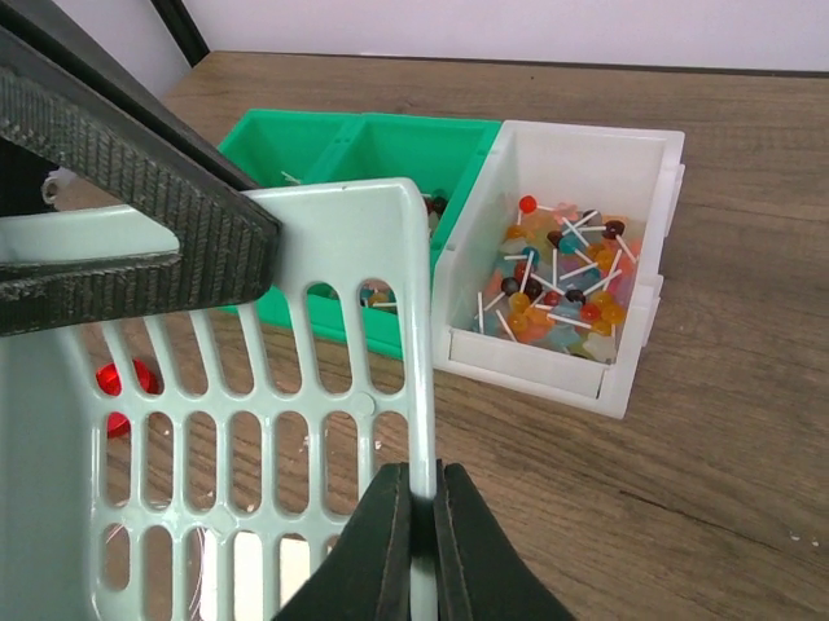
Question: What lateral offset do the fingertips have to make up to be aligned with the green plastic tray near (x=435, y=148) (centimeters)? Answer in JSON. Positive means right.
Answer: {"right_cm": 1.3}

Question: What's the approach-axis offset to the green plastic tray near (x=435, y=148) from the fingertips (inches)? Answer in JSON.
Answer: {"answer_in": 13.5}

